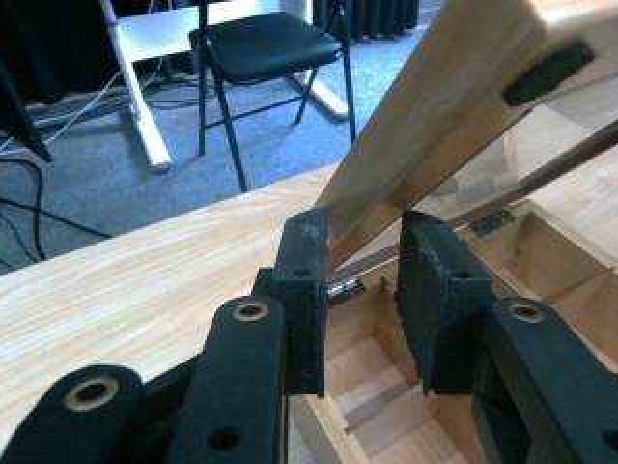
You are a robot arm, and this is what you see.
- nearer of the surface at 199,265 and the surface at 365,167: the surface at 365,167
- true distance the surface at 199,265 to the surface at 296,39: 1008 millimeters
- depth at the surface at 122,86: 1899 millimeters
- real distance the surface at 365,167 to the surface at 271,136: 1575 millimeters
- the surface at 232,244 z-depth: 395 millimeters
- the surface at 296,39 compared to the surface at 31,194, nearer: the surface at 296,39
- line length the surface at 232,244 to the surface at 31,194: 1338 millimeters
